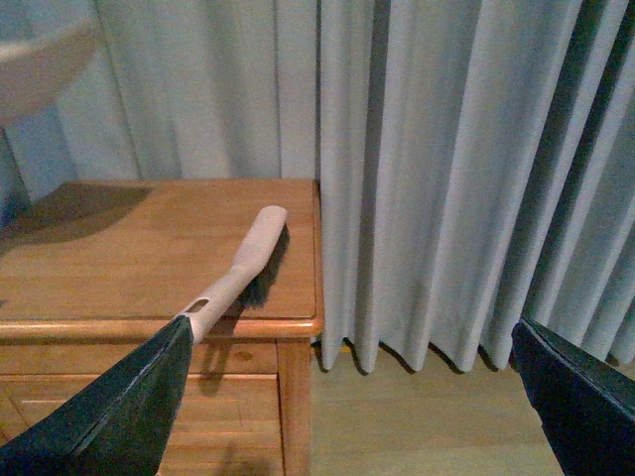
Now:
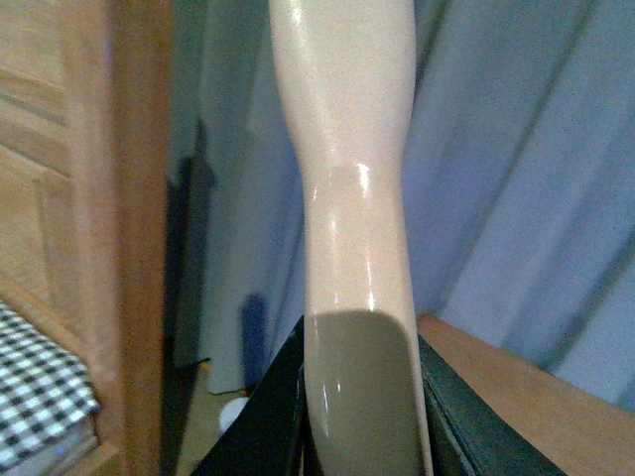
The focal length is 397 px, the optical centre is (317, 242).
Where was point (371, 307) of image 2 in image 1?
moved
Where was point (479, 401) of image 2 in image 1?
on the gripper
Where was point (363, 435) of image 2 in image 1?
out of view
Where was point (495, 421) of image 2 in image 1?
on the gripper
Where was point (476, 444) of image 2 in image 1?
on the gripper
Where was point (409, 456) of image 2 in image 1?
on the gripper
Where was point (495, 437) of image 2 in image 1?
on the gripper
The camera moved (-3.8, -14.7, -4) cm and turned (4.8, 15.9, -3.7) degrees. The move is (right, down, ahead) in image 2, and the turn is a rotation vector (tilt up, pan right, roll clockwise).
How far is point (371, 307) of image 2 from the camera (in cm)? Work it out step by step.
Match in image 1: it moved, so can't triangulate
Estimated depth ≈ 7.6 cm
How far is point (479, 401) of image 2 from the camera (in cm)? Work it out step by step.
Match in image 1: it moves with the camera, so can't triangulate
Estimated depth ≈ 7.1 cm
